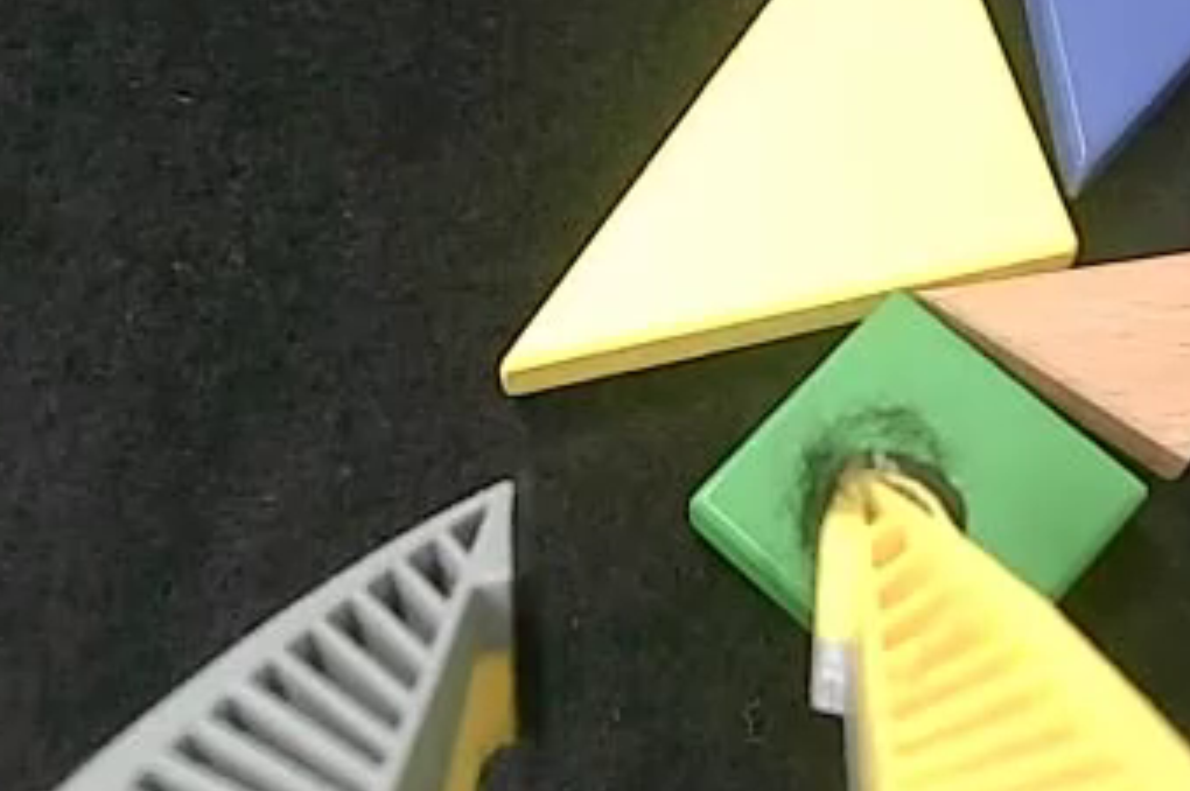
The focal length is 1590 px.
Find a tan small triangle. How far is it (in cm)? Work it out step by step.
Pixel: (1142, 351)
Opposite edges: (1124, 264), (1153, 472)
Apparent size = sqrt((1153 - 1124)^2 + (472 - 264)^2) = 210 px
Physical size: about 2.4 cm
Distance = focal length * physical size / apparent size = 1590 * 2.4 / 210 = 18.2 cm
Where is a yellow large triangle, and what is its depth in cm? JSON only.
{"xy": [852, 159], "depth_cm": 18.8}
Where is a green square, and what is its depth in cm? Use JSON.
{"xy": [908, 386], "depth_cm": 17.2}
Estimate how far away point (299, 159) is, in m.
0.201
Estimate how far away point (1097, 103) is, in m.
0.192
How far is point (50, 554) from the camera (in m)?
0.179
